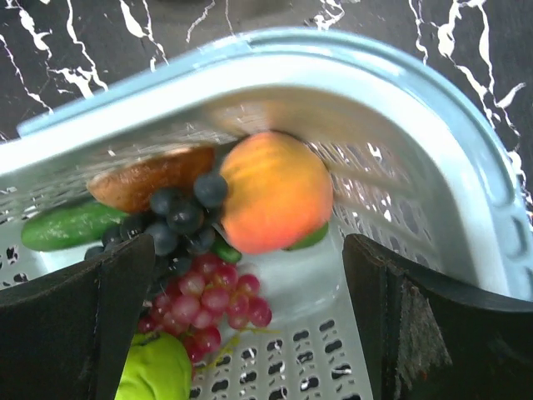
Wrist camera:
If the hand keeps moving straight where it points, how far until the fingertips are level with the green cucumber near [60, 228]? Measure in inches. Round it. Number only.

2

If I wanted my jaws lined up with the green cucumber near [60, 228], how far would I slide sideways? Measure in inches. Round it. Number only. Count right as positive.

-5

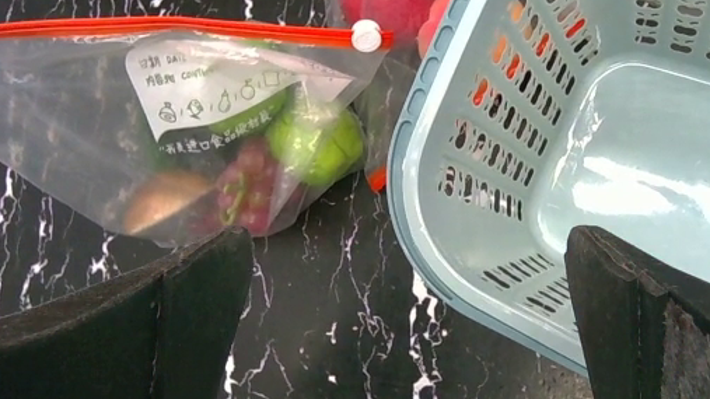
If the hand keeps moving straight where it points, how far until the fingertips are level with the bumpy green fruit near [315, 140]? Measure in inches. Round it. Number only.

7

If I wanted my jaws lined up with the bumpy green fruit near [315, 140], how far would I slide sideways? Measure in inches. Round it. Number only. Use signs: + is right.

-3

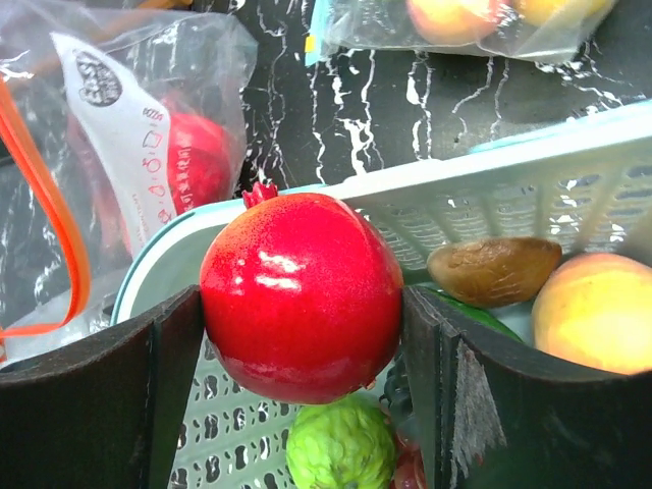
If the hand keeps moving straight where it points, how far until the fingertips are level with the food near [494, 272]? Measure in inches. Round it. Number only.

2

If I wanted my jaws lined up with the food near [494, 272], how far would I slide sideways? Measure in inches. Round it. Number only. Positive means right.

+4

